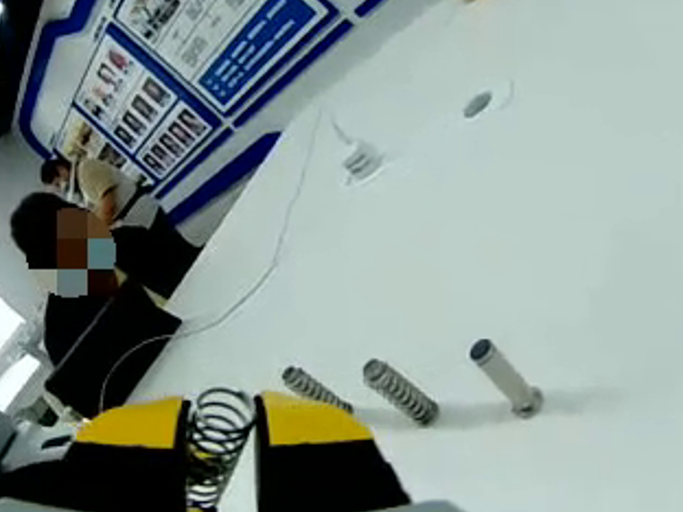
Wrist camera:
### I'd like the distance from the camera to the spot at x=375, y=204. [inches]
It's roughly 20.3 in from the lens.

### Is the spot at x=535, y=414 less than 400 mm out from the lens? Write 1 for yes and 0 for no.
1

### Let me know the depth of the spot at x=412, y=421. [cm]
The camera is 26.9 cm from the spot at x=412, y=421.

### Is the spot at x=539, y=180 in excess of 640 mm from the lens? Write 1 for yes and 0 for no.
0

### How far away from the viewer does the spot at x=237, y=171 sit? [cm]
340.2 cm, roughly.

